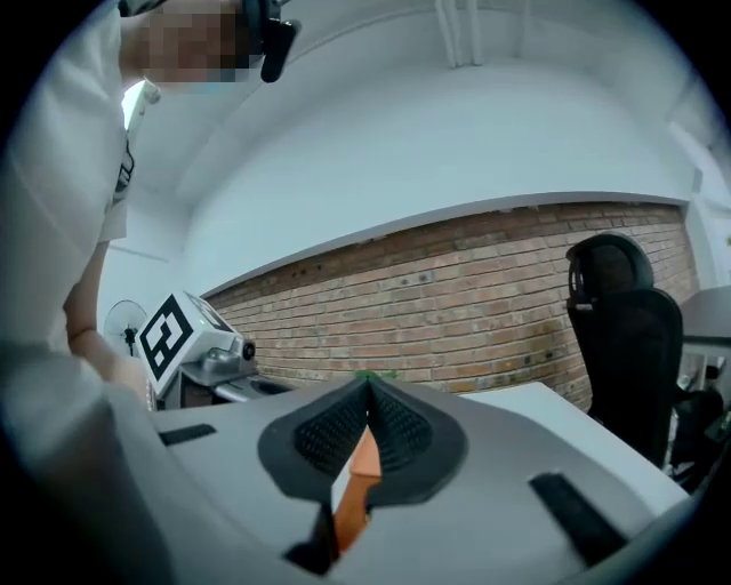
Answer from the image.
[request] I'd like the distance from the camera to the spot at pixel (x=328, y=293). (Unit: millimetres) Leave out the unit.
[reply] 890
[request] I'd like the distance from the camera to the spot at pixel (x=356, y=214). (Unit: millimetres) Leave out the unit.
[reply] 732
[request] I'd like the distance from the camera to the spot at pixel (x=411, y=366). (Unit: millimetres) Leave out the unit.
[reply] 694
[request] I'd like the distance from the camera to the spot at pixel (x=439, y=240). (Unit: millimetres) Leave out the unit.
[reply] 717
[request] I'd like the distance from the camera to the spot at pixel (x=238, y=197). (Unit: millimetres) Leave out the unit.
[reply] 1166
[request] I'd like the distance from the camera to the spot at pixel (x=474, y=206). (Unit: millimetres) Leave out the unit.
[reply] 579
